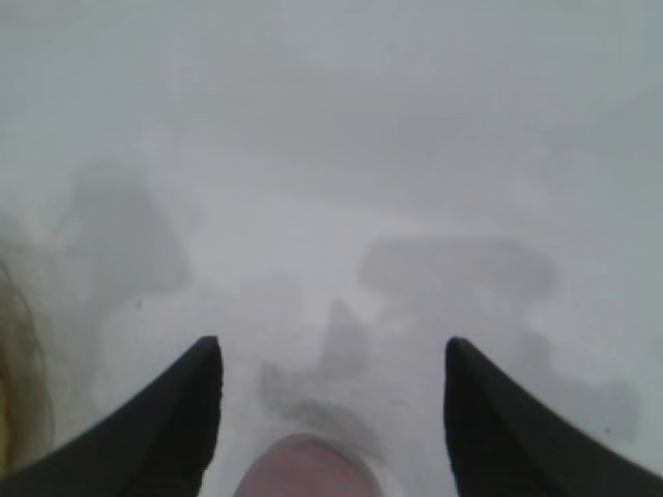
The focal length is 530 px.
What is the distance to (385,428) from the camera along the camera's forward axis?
0.769 ft

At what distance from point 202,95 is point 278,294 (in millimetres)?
117

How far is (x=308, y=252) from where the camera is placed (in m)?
0.257

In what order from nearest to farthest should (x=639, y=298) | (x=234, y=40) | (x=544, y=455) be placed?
(x=544, y=455) < (x=639, y=298) < (x=234, y=40)

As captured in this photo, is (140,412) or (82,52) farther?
(82,52)

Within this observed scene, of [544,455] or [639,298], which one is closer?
[544,455]

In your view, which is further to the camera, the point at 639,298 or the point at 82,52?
the point at 82,52

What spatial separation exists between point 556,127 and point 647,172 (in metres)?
0.042

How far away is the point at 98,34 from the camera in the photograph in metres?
0.311

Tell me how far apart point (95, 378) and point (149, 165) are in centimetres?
11.3

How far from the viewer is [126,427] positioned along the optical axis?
0.272 ft

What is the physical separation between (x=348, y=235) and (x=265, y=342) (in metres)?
0.064

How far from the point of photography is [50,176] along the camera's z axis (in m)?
0.298

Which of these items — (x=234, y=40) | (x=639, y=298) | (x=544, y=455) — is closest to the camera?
(x=544, y=455)

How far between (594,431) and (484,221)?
0.097 metres

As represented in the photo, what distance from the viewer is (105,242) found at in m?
0.282

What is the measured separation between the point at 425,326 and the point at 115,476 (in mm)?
183

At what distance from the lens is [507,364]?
0.228 metres

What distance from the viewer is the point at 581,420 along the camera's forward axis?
0.219 metres

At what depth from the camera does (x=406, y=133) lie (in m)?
0.257

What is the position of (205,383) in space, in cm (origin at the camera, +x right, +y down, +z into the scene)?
(-2.6, 2.9, 10.7)

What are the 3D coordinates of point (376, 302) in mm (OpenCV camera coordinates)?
(19, 30, 245)

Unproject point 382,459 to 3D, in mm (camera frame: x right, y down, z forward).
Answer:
(21, 96, 233)
